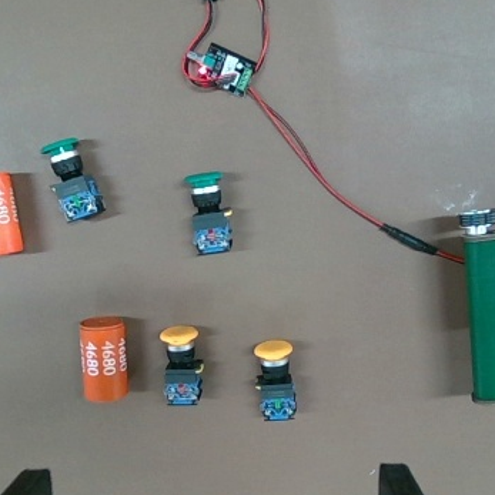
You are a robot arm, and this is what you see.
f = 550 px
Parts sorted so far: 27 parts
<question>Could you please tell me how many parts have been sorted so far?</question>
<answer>27 parts</answer>
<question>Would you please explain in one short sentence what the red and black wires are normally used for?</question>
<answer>They are normally used to carry electricity between components.</answer>
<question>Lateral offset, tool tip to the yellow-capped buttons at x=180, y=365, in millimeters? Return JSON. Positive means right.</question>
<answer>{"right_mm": -66}</answer>
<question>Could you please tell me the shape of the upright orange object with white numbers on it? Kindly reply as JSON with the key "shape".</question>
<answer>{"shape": "cylinder"}</answer>
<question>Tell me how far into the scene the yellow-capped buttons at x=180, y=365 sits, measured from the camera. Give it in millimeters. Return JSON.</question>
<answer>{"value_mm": 568}</answer>
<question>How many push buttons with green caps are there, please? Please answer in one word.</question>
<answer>Two</answer>
